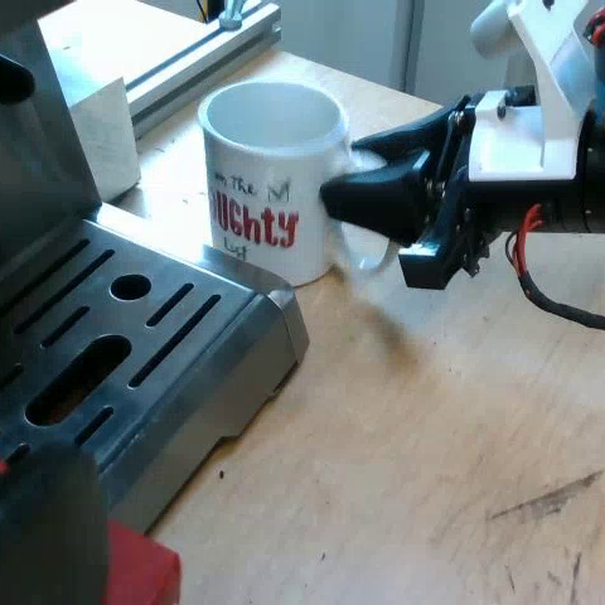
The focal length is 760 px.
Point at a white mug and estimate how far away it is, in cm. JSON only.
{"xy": [276, 135], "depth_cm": 47.0}
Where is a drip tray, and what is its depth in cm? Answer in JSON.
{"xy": [127, 352], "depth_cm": 35.2}
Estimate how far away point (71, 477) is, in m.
0.103
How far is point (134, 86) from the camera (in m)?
0.557
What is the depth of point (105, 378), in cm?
34.3
